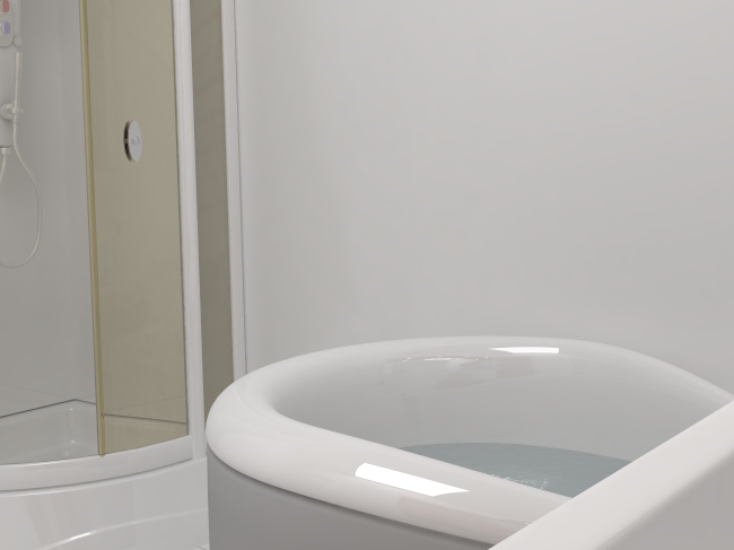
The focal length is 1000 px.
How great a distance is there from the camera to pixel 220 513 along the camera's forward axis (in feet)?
5.42

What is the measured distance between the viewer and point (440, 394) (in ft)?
7.28

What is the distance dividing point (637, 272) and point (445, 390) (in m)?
0.50

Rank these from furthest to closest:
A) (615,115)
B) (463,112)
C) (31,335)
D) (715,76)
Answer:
(31,335)
(463,112)
(615,115)
(715,76)

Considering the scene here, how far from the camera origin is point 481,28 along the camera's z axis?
2388 mm

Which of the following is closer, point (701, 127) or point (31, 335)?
point (701, 127)

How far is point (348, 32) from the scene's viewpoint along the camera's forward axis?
2648 mm

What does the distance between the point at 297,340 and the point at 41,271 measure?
1.08m

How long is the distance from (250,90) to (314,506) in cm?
170

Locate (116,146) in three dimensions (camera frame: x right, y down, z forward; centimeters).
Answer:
(-65, -33, 260)

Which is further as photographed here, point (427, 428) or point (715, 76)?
point (427, 428)

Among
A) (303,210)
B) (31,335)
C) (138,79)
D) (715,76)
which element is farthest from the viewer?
(31,335)

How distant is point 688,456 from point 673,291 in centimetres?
178

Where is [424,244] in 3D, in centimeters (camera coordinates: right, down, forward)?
(15, -8, 256)

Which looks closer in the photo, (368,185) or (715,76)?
(715,76)

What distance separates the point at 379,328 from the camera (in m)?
2.69

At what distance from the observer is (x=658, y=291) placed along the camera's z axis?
7.14 feet

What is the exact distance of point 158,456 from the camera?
2.75 m

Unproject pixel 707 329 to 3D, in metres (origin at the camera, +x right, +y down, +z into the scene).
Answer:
(0.73, 0.12, 2.12)

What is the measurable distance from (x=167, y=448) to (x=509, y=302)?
103 centimetres

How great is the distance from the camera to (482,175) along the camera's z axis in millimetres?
2431

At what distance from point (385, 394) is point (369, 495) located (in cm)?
77

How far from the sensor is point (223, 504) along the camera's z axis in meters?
1.64
